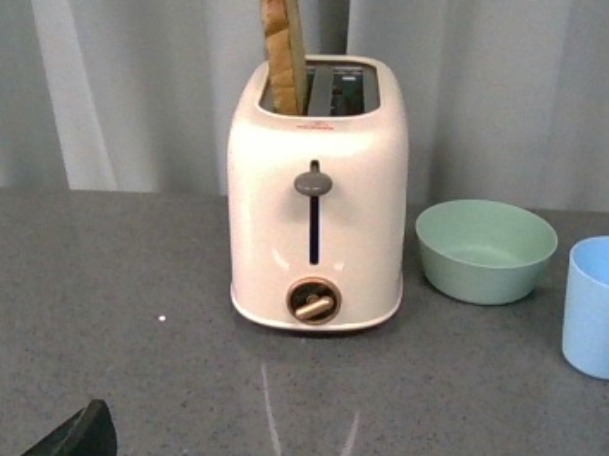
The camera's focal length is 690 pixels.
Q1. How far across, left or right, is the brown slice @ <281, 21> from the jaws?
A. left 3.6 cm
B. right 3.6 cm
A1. A. left 3.6 cm

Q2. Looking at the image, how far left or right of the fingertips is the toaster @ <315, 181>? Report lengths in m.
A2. left 0.012 m

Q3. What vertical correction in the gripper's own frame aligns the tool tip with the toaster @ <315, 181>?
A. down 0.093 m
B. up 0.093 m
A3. A. down 0.093 m

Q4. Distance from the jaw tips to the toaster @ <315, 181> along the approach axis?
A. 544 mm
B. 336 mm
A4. B. 336 mm

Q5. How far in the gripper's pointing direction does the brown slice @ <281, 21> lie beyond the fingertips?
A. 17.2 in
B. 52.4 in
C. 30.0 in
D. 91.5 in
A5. A. 17.2 in

